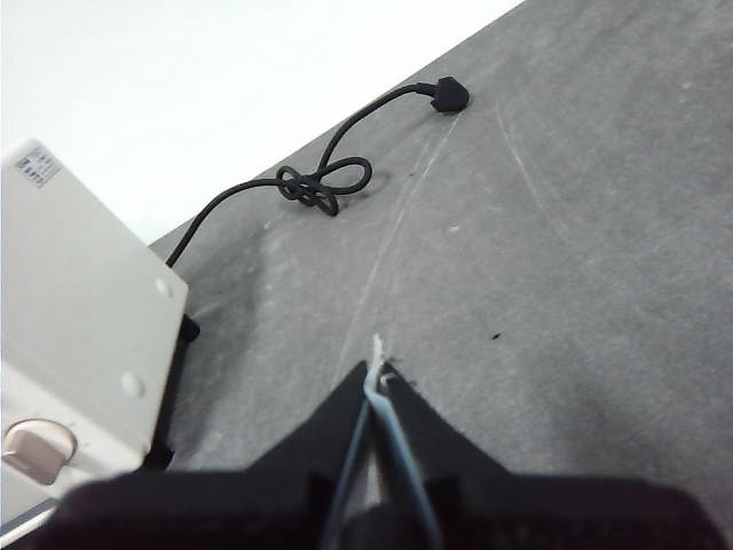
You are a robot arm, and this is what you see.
Tell me which of the oven at x=70, y=332 and the point at x=706, y=334 sits nearer to the lens.
Answer:
the point at x=706, y=334
Compute the norm of the vector from the oven at x=70, y=332 to the point at x=706, y=334. (Unit: cm)
Answer:
roughly 34.2 centimetres
Judging by depth only, is the point at x=116, y=53 nearer to the viewer than the point at x=475, y=260?
Answer:
no
